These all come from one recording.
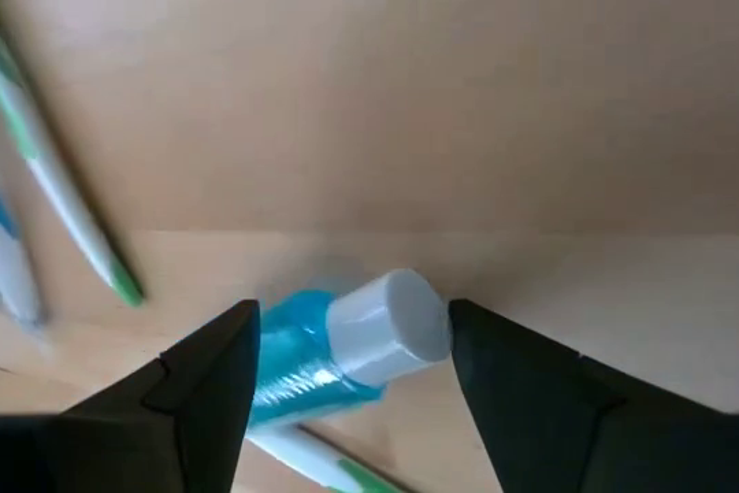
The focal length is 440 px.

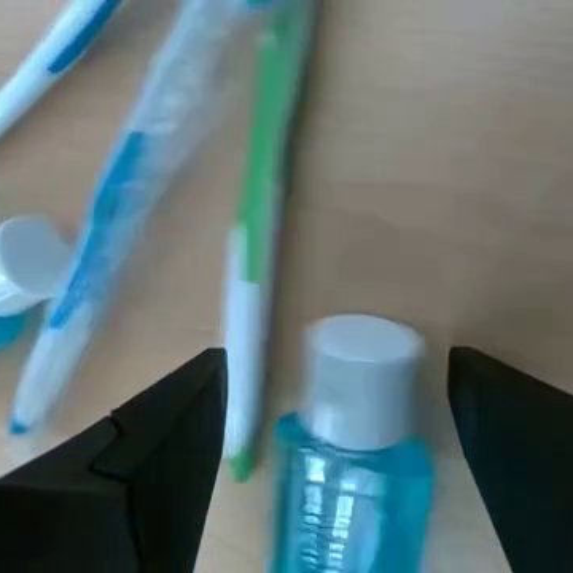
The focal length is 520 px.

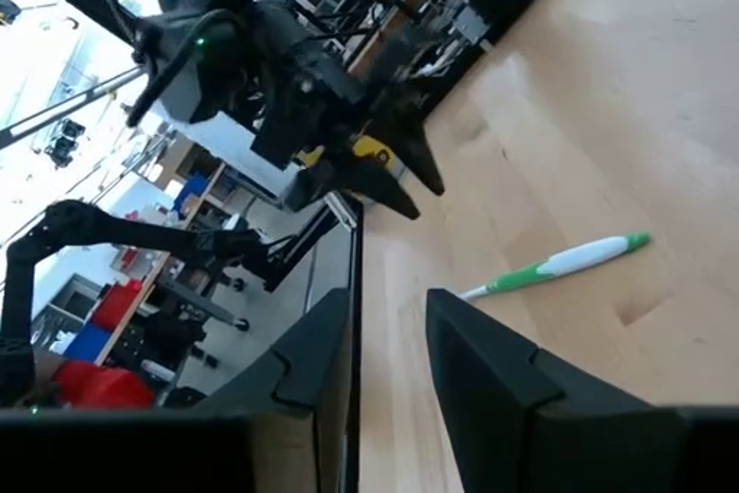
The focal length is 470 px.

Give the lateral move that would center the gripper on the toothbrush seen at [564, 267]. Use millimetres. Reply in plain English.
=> 131 millimeters right to line up with the toothbrush seen at [564, 267].
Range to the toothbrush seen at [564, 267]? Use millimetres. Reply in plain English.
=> 308 millimeters.
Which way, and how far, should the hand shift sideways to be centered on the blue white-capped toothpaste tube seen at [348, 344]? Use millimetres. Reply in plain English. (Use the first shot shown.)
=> About 4 millimeters left.
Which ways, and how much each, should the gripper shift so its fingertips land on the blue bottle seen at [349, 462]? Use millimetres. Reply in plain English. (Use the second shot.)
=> 0 millimeters right, 13 millimeters down and 13 millimeters back to reach the blue bottle seen at [349, 462].
